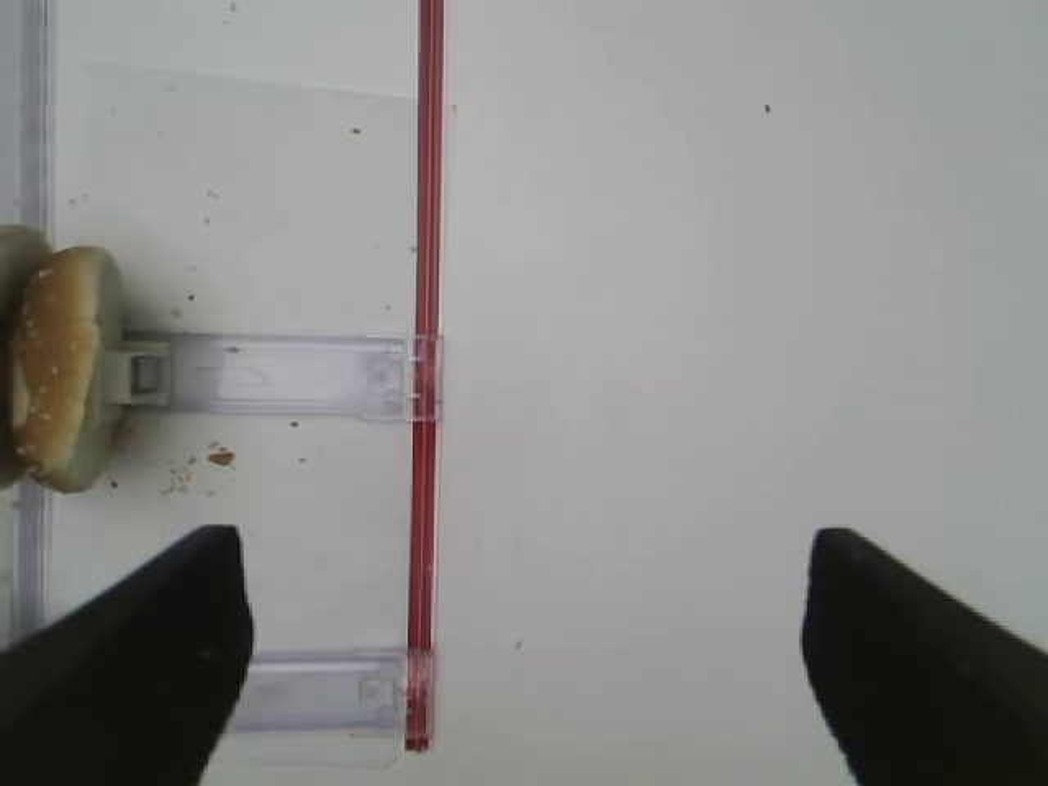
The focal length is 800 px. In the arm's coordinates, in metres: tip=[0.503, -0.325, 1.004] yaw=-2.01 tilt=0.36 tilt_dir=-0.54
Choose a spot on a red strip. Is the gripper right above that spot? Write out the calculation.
Red strip: pixel (420, 590)
Going straight down, the gripper lands at: (500, 431)
Error right in the picture ≈ -0.036 m
Error up in the picture ≈ -0.072 m
Picture right, in the arm's axes = (cos(yaw), sin(yaw)) = (cos(-2.01), sin(-2.01)) = (-0.425, -0.905)
Picture up, in the arm's axes = (-sin(yaw), cos(yaw)) = (0.905, -0.425)
Move = error right * picture right + error up * picture up = -0.036 * (-0.425, -0.905) + (-0.072) * (0.905, -0.425) = (-0.050, 0.063) m
Target = tip + move = (0.503, -0.325) + (-0.050, 0.063) = (0.453, -0.262) m
Distance to move = sqrt((-0.050)^2 + 0.063^2) = 0.080 m
Lined up (within 0.02 m)? 0.080 >= 0.02, so no
